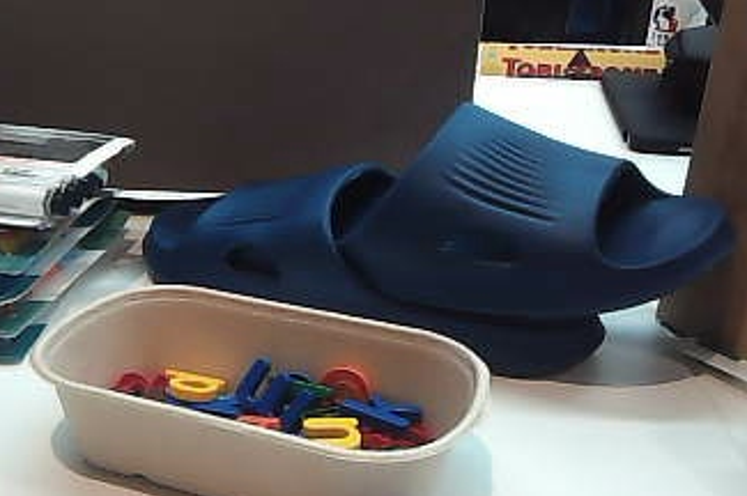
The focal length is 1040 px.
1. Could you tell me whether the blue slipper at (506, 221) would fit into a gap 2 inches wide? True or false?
False.
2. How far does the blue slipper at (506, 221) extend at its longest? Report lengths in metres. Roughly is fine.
0.14 metres.
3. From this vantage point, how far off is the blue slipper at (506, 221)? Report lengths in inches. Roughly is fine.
20 inches.
